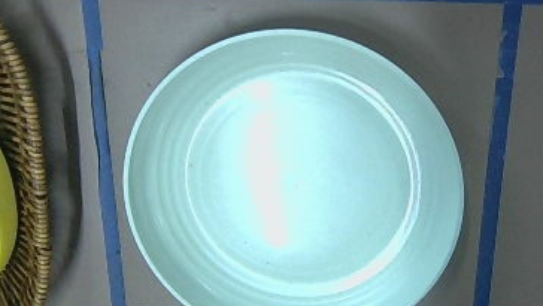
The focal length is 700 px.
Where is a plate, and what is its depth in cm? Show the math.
Pixel: (293, 185)
Edges: (124, 188), (461, 188)
Apparent size = 461 - 124 = 337 px
Real size ≈ 19.5 cm
Depth = focal length · real size / apparent size = 700 · 19.5 / 337 = 40.5 cm
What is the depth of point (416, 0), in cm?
38.3
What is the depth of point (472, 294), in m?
0.44
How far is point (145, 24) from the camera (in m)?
0.40
